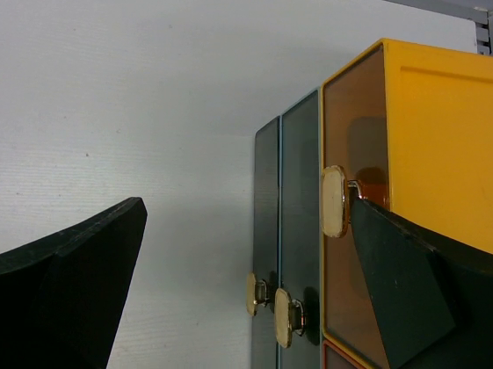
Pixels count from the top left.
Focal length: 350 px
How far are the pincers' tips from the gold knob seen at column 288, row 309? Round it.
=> The fingertips are 13 centimeters from the gold knob seen at column 288, row 309.
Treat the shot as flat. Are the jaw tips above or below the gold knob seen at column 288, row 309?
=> In the shot, the jaw tips are above the gold knob seen at column 288, row 309.
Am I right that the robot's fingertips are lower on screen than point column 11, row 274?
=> No.
